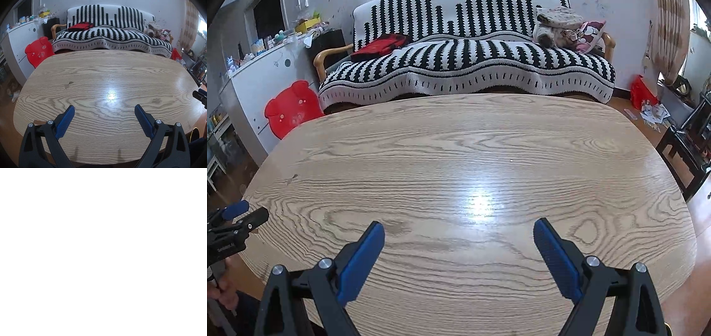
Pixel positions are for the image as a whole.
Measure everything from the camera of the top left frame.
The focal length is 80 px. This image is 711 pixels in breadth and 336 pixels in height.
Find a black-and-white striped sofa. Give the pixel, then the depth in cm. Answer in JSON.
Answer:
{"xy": [111, 35], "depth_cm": 71.7}

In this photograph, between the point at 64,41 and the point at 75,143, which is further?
the point at 64,41

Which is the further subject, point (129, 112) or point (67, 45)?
point (67, 45)

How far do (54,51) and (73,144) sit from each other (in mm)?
947

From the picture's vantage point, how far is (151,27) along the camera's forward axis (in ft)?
2.362

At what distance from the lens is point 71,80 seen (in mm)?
282

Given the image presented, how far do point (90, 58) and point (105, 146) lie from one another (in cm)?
37.4

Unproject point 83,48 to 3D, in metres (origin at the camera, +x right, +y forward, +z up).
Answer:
(-0.223, 0.770, 0.374)

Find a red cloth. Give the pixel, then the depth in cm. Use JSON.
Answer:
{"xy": [81, 26], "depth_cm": 80.0}

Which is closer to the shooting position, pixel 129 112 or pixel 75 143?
pixel 75 143

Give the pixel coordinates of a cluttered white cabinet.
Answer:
(19, 38)

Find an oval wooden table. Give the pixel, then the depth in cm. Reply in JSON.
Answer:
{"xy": [103, 72], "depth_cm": 31.5}

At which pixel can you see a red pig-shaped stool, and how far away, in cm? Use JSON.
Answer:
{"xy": [39, 51], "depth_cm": 57.9}

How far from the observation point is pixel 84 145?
0.142 metres

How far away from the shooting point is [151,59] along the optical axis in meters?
0.416

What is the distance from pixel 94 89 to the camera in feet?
0.849

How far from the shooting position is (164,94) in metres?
0.244

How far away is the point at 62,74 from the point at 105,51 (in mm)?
279

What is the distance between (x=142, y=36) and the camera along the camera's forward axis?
28.87 inches

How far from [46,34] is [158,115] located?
173.1 cm

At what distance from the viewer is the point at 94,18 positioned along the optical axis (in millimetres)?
917

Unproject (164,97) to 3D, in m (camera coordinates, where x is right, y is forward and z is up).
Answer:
(0.231, 0.233, -0.053)

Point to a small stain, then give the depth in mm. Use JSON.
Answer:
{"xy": [68, 84], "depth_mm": 269}
